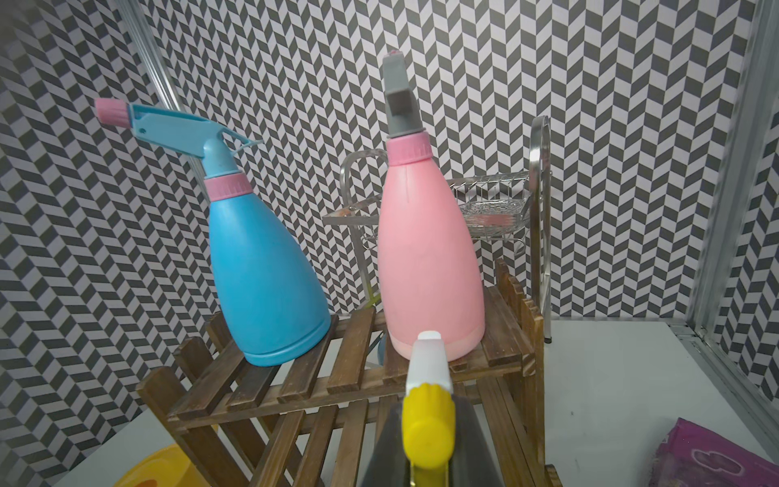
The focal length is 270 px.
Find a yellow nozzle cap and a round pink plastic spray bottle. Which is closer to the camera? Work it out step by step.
Yellow nozzle cap: at (428, 404), depth ≈ 7.3 cm
Round pink plastic spray bottle: at (428, 266), depth ≈ 18.0 cm
Depths: 7.3 < 18.0
Closer: yellow nozzle cap
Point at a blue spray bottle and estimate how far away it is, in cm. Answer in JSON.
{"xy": [272, 295], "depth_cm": 22.1}
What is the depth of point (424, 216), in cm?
17.3
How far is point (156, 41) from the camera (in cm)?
63.7
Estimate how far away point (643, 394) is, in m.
0.444
